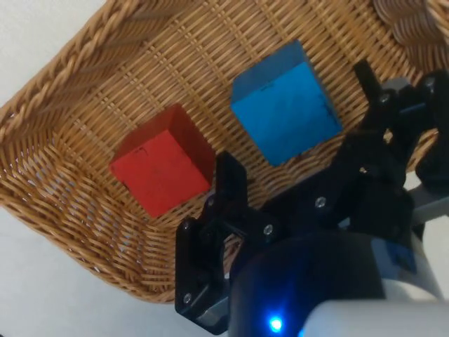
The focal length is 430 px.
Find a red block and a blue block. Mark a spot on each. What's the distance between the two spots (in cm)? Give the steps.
Red block: pixel (164, 161), depth ≈ 26.7 cm
Blue block: pixel (281, 103), depth ≈ 24.3 cm
Offset across the image ≈ 7.7 cm
Depth offset = 26.7 − 24.3 = 2.4 cm
Straight-line distance = √(offset across the image² + depth offset²) = √(7.7² + 2.4²) = 8.1 cm
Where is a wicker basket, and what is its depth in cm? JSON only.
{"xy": [144, 56], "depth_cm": 29.0}
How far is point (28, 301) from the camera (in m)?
0.44
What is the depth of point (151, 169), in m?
0.27
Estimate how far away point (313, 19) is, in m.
0.27
